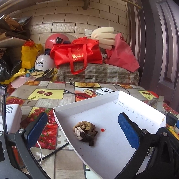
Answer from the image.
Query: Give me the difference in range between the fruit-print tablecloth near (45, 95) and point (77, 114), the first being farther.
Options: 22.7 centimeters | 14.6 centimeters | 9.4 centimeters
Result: 9.4 centimeters
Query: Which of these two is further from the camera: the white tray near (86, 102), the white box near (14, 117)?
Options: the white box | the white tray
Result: the white tray
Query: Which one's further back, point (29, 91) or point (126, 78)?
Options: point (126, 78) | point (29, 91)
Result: point (126, 78)
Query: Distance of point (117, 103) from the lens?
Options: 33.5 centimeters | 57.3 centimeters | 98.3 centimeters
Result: 33.5 centimeters
